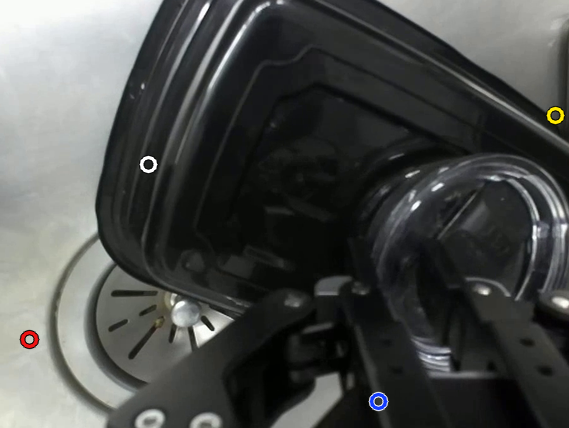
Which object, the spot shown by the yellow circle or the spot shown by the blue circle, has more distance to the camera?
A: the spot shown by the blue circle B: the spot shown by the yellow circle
B
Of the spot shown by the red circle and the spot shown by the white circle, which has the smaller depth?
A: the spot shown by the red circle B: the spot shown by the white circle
B
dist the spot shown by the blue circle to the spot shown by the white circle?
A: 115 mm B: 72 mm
A
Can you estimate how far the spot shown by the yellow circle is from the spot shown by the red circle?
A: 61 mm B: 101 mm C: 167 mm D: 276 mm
D
